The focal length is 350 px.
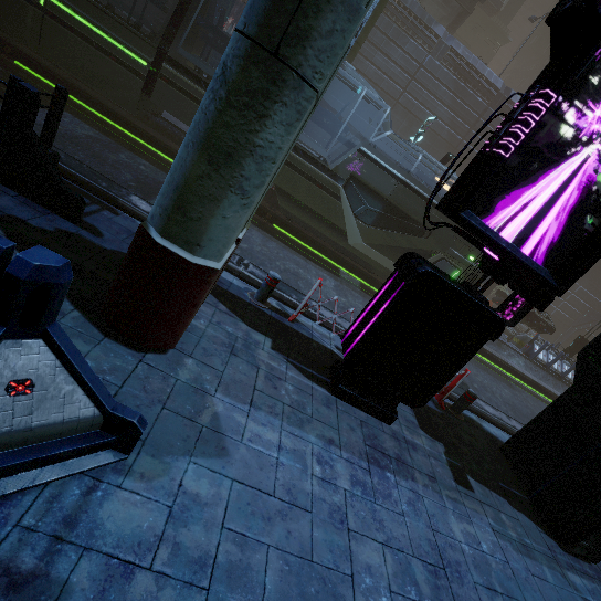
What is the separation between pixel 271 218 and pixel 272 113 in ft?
38.0

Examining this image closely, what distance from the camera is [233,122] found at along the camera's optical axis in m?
2.82

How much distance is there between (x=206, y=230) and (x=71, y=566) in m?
2.48

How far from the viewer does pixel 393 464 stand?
4.63 meters

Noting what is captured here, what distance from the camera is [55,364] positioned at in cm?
243

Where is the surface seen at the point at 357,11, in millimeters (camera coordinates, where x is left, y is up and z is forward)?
(-428, 2143, 2583)

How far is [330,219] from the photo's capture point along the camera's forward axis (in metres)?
13.1

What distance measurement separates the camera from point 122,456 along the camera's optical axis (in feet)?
9.13

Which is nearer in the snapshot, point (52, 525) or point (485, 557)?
point (52, 525)

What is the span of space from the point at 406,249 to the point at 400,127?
1851 centimetres

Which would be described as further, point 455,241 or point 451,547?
point 455,241

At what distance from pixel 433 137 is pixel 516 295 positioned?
89.2 ft

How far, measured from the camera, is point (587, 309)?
33.1 m

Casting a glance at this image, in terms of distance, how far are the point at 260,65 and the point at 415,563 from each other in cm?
473

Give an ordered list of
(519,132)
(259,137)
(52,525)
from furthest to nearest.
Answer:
(519,132), (259,137), (52,525)

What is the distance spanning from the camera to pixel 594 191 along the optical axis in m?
3.99

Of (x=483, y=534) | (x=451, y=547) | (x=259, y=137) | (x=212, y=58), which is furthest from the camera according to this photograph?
(x=212, y=58)

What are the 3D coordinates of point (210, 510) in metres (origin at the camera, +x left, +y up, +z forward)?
(0.71, -1.67, 2.85)

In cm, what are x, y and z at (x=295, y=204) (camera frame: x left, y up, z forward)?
(15, 358, 1320)

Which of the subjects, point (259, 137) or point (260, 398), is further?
point (260, 398)

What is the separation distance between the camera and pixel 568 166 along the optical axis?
153 inches

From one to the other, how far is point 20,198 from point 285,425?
14.7 ft

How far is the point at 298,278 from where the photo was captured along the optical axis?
11.6 meters
